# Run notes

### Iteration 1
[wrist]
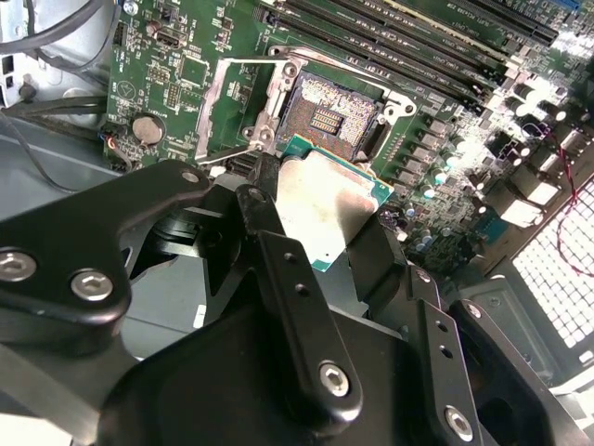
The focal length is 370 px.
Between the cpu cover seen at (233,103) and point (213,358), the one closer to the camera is point (213,358).
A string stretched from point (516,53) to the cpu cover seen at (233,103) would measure 18 centimeters.

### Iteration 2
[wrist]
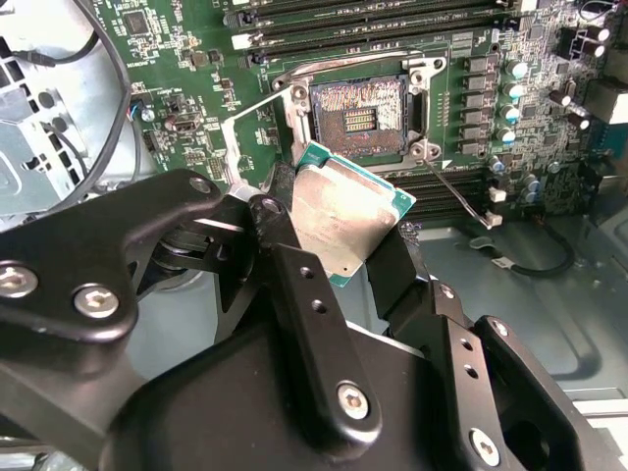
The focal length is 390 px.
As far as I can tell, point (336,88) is 23 centimeters from the camera.
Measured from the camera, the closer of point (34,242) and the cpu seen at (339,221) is point (34,242).
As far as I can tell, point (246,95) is 24 centimeters from the camera.

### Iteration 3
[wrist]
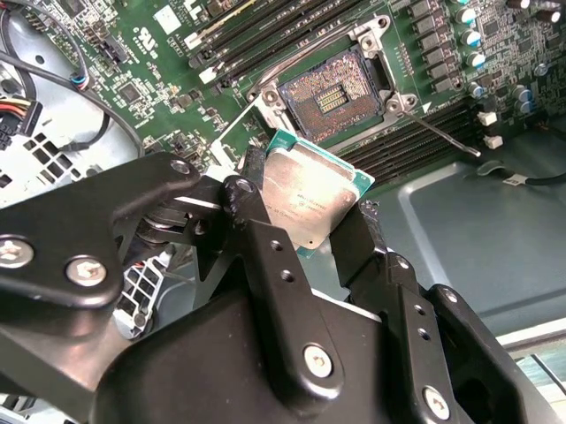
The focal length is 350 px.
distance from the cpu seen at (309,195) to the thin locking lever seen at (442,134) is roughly 16 centimeters
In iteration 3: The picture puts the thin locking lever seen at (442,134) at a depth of 25 centimeters.
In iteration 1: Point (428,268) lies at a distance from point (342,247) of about 20 centimeters.
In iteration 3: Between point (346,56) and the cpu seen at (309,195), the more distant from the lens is point (346,56).
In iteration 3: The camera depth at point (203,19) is 22 centimeters.
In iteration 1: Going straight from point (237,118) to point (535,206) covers 21 centimeters.
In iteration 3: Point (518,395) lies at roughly 8 centimeters from the camera.
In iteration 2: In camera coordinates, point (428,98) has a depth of 23 centimeters.
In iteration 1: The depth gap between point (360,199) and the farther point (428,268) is 18 centimeters.
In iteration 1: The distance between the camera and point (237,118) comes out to 25 centimeters.
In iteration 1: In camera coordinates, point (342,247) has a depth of 16 centimeters.
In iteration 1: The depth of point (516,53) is 22 centimeters.
